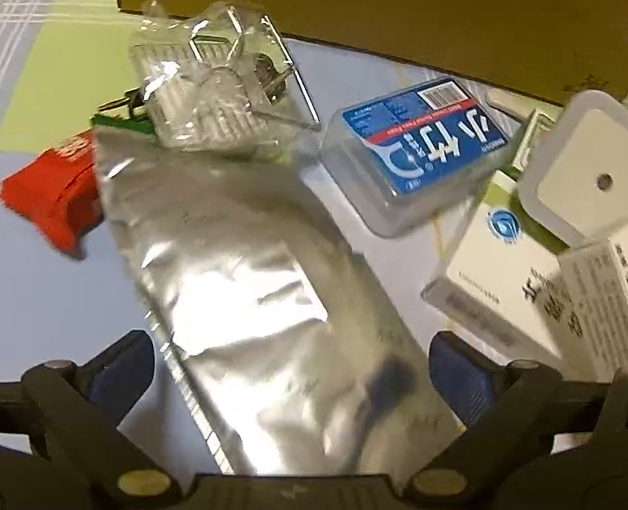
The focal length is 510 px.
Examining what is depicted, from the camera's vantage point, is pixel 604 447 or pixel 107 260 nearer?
pixel 604 447

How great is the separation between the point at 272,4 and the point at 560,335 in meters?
0.227

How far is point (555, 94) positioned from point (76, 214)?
30.2 centimetres

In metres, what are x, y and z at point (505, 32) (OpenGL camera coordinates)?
(0.114, 0.130, -0.263)

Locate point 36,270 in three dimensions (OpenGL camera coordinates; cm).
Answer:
(-12.0, -0.9, -19.5)

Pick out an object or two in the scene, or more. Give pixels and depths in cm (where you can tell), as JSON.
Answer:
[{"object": "blue floss case", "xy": [419, 150], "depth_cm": 22.4}, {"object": "red packet", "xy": [54, 196], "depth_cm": 18.2}, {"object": "silver foil pouch", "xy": [243, 258]}]

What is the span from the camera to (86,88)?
0.774ft

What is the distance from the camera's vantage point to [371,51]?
291 mm

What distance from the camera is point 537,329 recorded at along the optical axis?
0.203 m

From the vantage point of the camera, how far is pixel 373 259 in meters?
0.235

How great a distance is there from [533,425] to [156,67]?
0.196m

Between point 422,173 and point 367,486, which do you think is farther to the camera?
point 422,173

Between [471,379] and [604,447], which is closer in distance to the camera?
[604,447]

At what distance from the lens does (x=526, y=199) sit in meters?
0.209

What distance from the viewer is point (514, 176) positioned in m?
0.233

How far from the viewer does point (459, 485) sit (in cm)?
6.3

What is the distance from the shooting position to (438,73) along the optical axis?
0.993ft

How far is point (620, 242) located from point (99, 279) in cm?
20.7
